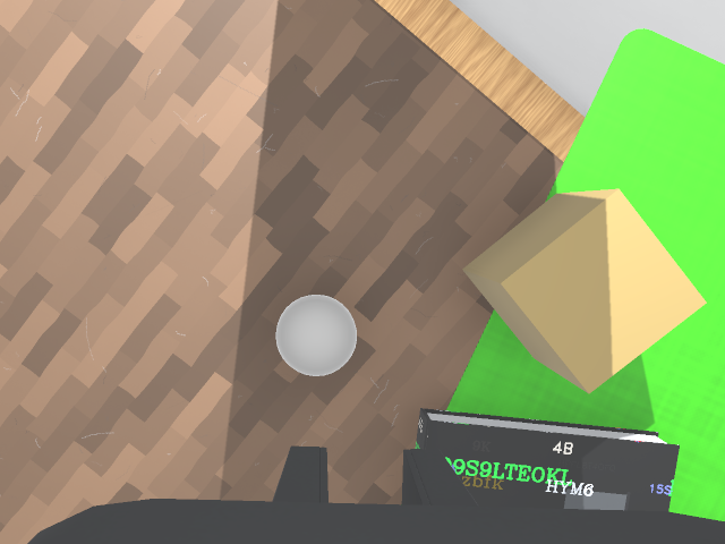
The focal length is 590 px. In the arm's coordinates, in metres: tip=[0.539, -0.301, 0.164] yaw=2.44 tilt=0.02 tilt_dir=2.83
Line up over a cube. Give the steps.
Cube: at (585, 285)
Spot straight below the gripper: (332, 333)
Error right in the image ≈ 0.104 m
Error up in the image ≈ 0.027 m
Image right, in the arm's axes = (cos(yaw), sin(yaw)) = (cos(2.44), sin(2.44)) = (-0.764, 0.645)
Image up, in the arm's axes = (-sin(yaw), cos(yaw)) = (-0.645, -0.764)
Move = error right × image right + error up × image up = 0.104 × (-0.764, 0.645) + 0.027 × (-0.645, -0.764) = (-0.097, 0.046) m
Goal = tip + move = (0.539, -0.301) + (-0.097, 0.046) = (0.442, -0.255) m
Distance to move = √((-0.097)² + 0.046²) = 0.107 m
Lined up before moving (within 0.02 m)? 0.107 ≥ 0.02, so no
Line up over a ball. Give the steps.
Ball: at (316, 334)
Spot straight below the gripper: (332, 333)
Error right in the image ≈ -0.007 m
Error up in the image ≈ 0.001 m
Image right, in the arm's axes = (cos(yaw), sin(yaw)) = (cos(2.44), sin(2.44)) = (-0.764, 0.645)
Image up, in the arm's axes = (-sin(yaw), cos(yaw)) = (-0.645, -0.764)
Move = error right × image right + error up × image up = -0.007 × (-0.764, 0.645) + 0.001 × (-0.645, -0.764) = (0.005, -0.005) m
Goal = tip + move = (0.539, -0.301) + (0.005, -0.005) = (0.544, -0.306) m
Distance to move = √(0.005² + (-0.005)²) = 0.007 m
Lined up before moving (within 0.02 m)? 0.007 < 0.02, so yes
